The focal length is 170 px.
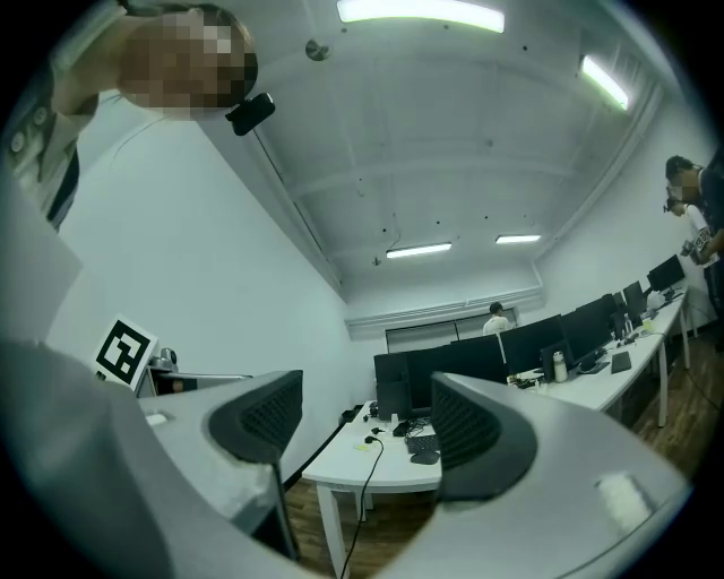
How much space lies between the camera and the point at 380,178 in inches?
87.98

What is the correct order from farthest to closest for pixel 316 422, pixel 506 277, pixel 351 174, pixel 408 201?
pixel 506 277 → pixel 408 201 → pixel 351 174 → pixel 316 422

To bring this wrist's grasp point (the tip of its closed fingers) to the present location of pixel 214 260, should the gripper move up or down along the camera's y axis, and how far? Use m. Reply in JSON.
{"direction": "up", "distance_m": 0.230}

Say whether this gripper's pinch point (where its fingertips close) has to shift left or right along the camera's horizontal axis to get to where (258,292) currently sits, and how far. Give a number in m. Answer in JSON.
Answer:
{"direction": "left", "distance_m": 0.807}

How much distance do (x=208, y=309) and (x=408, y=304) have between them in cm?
378.9

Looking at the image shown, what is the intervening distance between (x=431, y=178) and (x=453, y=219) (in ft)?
3.691

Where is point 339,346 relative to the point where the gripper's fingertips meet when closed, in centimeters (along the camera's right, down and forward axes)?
(-39.0, 101.3, 299.0)

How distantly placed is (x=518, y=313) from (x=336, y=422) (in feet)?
16.460

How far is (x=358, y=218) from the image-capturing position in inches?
115.82

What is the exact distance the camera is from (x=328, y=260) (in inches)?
145.84

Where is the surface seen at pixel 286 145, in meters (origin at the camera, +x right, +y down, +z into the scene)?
(-0.940, -1.828, 1.681)

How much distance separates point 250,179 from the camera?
1538 mm

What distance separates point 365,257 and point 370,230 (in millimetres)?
772

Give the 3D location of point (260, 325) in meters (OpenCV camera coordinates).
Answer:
(-0.781, 0.276, 1.208)

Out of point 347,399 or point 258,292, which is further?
point 347,399

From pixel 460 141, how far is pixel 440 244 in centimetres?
163.6

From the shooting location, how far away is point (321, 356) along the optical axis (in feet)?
7.385

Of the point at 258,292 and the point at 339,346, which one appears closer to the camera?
the point at 258,292

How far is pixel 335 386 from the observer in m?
2.508

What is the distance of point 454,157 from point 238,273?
2825mm

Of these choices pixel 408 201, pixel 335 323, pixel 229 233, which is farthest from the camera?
pixel 335 323

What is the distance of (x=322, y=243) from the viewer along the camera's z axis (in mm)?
3378

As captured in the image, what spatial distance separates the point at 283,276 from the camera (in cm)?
164.9

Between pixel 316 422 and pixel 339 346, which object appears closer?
pixel 316 422

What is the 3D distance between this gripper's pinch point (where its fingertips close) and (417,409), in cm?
89.7

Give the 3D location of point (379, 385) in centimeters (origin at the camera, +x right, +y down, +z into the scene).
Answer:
(11.4, 59.3, 98.0)

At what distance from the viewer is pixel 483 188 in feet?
7.537
